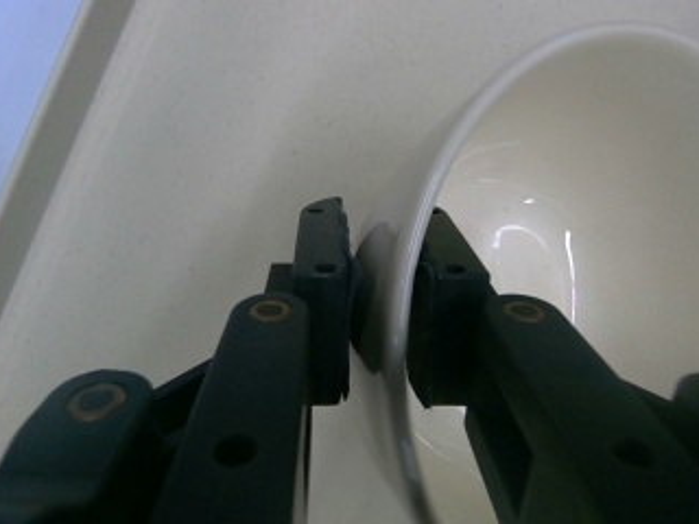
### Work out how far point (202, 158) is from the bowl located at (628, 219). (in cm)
13.1 cm

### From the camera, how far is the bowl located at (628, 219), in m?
0.140 m

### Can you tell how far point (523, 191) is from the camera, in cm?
15.3 cm

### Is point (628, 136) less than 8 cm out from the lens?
no

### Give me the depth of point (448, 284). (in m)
0.081 m

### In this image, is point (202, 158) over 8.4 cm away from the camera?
yes

